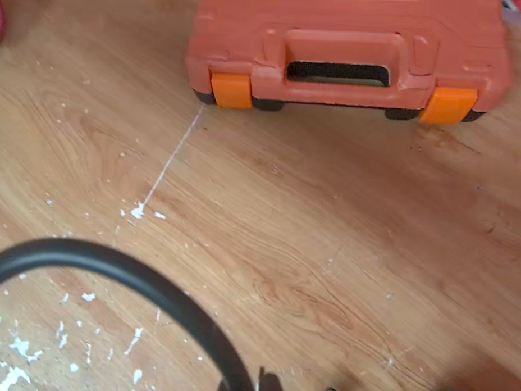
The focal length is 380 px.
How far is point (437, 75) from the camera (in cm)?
30.0
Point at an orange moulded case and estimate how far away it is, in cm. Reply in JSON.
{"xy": [349, 5], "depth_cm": 33.2}
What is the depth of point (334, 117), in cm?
35.8
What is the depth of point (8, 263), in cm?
8.1
